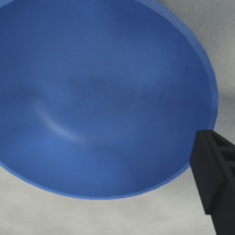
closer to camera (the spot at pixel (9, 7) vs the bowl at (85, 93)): the spot at pixel (9, 7)
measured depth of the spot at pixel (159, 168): 14.2cm
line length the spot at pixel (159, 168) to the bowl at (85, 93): 6.5cm
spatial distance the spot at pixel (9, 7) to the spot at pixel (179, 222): 22.3cm
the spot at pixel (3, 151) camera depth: 13.5cm
